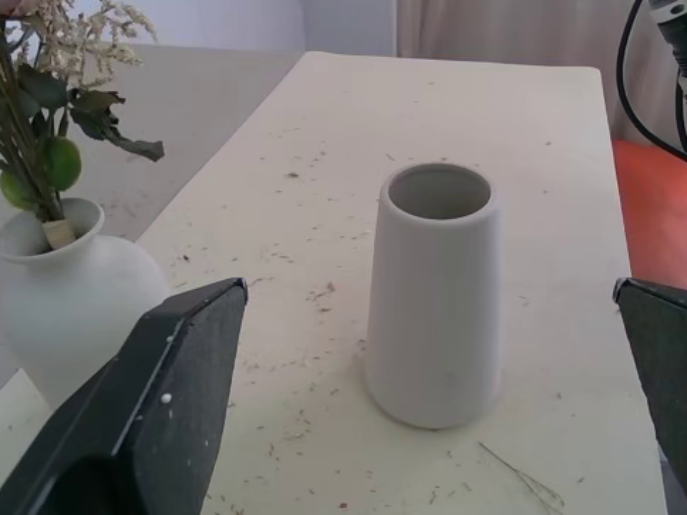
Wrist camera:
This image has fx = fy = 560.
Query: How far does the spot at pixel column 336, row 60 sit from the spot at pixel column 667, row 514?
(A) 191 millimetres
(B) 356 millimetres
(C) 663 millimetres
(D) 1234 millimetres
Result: (C) 663 millimetres
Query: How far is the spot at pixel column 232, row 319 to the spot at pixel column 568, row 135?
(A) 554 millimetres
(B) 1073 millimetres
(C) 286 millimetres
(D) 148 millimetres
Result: (A) 554 millimetres
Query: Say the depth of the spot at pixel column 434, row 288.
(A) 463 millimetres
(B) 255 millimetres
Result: (B) 255 millimetres
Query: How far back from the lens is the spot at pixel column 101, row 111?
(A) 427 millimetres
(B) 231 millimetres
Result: (B) 231 millimetres
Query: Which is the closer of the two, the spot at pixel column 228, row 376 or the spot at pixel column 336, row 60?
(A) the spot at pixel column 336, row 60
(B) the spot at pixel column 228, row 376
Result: (B) the spot at pixel column 228, row 376
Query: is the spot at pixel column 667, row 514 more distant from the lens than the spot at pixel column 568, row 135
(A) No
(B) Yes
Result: (A) No
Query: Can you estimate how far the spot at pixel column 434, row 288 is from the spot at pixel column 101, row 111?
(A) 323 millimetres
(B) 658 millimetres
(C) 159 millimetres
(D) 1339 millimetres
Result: (C) 159 millimetres
